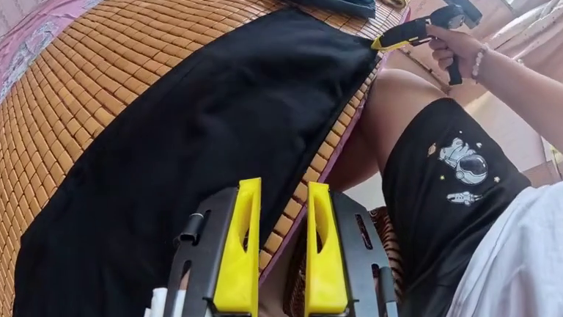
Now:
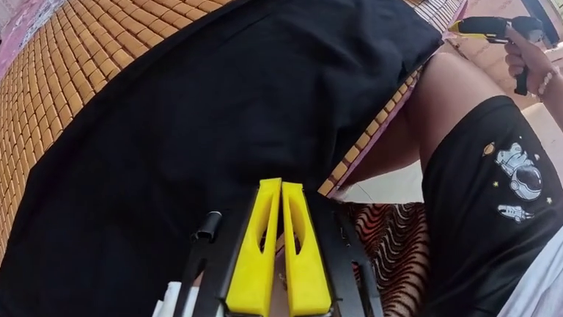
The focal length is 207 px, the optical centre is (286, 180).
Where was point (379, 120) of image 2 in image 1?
[331, 143]
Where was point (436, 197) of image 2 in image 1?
[394, 200]
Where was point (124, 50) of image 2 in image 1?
[105, 108]
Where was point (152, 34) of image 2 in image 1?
[128, 92]
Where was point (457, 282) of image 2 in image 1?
[424, 269]
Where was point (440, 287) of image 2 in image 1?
[412, 276]
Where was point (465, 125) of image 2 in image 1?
[410, 132]
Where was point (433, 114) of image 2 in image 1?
[382, 127]
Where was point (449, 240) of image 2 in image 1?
[411, 234]
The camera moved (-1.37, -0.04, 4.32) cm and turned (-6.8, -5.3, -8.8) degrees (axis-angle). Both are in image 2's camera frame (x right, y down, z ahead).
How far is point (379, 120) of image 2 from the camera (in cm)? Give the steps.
Match in image 1: (331, 143)
Lens distortion: too large to triangulate
Depth by eye ≈ 24.2 cm
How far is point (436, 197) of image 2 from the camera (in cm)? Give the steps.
Match in image 1: (394, 200)
Lens distortion: too large to triangulate
Depth by eye ≈ 23.1 cm
